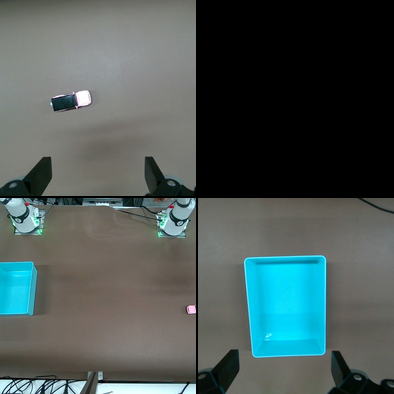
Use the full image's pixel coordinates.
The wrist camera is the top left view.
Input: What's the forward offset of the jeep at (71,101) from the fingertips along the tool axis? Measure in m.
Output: About 0.35 meters.
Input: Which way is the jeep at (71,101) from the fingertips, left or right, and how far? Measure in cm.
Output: It comes to 11 centimeters to the left.
